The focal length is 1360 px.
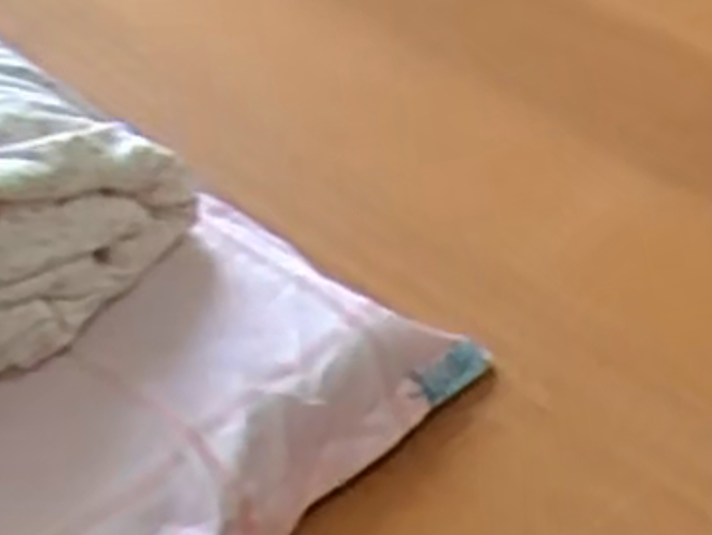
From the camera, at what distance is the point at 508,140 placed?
1.317 meters

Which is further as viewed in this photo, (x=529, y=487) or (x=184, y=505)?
(x=529, y=487)

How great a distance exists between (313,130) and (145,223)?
0.469m

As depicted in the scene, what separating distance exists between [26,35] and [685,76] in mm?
732

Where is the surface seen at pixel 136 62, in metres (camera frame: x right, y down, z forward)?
(-0.244, -0.228, 1.501)

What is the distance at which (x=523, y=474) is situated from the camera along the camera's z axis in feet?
3.263

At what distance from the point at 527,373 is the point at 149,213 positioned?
1.033ft

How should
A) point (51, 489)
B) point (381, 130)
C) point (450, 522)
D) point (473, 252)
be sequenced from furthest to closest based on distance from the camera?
point (381, 130), point (473, 252), point (450, 522), point (51, 489)

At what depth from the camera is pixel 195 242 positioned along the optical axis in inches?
41.43

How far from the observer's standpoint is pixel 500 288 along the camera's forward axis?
1.134 meters

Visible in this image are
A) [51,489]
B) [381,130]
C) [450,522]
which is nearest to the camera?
[51,489]

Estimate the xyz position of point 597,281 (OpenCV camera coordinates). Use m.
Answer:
(0.196, 0.011, 1.158)

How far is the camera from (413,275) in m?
1.148

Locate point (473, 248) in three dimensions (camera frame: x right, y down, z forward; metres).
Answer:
(0.098, -0.016, 1.172)

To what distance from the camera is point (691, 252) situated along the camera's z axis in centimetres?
119.7

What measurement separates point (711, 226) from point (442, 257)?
241 mm

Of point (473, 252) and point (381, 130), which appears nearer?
point (473, 252)

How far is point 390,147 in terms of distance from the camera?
4.546 feet

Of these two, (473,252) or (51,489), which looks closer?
(51,489)

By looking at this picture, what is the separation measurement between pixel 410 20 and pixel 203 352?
0.705 m

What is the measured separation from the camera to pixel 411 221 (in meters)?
1.196

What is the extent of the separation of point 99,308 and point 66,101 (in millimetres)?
164

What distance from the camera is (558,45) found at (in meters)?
1.534
